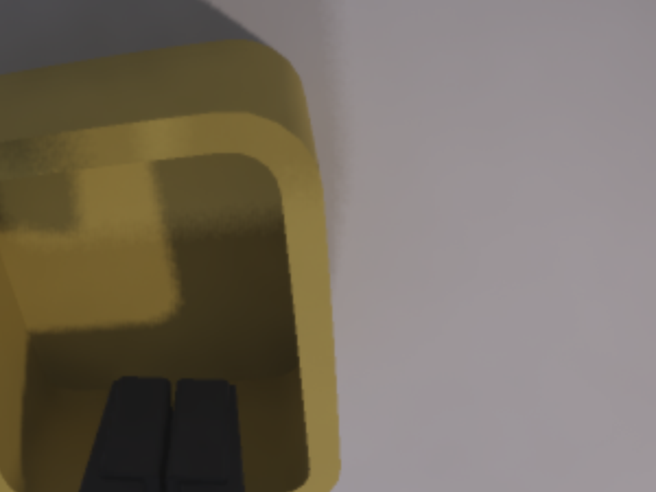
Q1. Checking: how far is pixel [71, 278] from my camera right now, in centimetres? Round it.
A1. 16 cm

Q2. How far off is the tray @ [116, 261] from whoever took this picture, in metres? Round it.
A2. 0.16 m

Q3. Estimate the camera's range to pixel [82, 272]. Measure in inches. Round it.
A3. 6 in

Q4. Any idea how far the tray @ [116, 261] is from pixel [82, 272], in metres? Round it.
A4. 0.01 m

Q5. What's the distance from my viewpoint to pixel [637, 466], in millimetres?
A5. 231 mm

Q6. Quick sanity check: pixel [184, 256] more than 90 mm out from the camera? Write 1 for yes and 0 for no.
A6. 1

